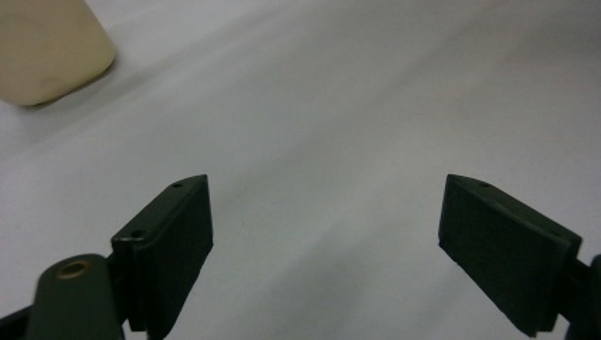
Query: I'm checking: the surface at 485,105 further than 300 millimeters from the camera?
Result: no
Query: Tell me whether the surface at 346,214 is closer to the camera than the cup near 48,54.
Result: yes
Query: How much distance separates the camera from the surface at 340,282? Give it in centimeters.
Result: Somewhere near 13.2 centimeters.
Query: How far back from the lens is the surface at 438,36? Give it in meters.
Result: I'd say 0.226 meters.
